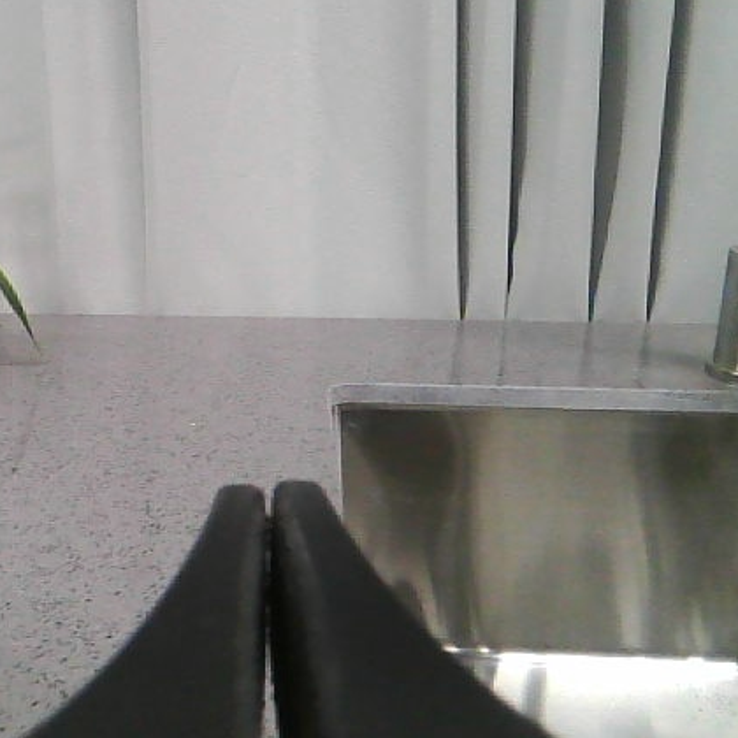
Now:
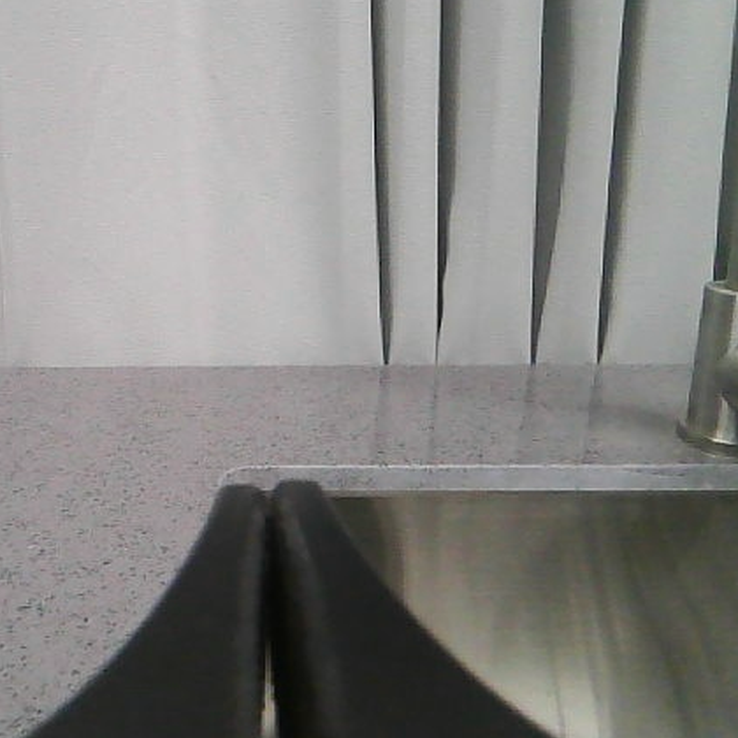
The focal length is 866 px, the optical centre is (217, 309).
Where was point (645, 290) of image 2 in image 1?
[690, 259]
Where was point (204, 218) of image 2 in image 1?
[312, 194]
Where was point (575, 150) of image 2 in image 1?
[629, 139]
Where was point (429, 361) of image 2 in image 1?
[499, 317]
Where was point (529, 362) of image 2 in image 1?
[587, 320]
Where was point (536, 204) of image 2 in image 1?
[595, 185]
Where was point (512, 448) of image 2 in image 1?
[565, 378]
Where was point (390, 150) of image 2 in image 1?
[470, 138]
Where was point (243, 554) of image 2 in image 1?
on the gripper
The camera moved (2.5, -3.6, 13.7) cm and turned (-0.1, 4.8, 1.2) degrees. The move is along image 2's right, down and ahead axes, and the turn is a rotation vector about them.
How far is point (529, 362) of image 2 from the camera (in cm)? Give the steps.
Same point in image 1: (587, 320)
Lens distortion: small
Corrected for the turn = (587, 320) rotated by (0.1, -4.8, -1.2) degrees = (504, 311)
Shift in y = 311 - 362 = -51 px
Pixels from centre = 311 - 309 = 2 px
Depth = (focal length * move down - pixels from centre * move ahead) / shift = (866 * (-3.6) - 2 * 13.7) / (-51) = (-3117.6 - 27.4) / (-51) = -3145 / (-51) = 61.7 cm
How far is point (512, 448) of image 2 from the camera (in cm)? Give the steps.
Same point in image 1: (565, 378)
Lens distortion: small
Corrected for the turn = (565, 378) rotated by (0.1, -4.8, -1.2) degrees = (485, 368)
Shift in y = 368 - 448 = -80 px
Pixels from centre = 368 - 309 = 59 px
Depth = (focal length * move down - pixels from centre * move ahead) / shift = (866 * (-3.6) - 59 * 13.7) / (-80) = (-3117.6 - 808.3) / (-80) = -3925.9 / (-80) = 49.1 cm
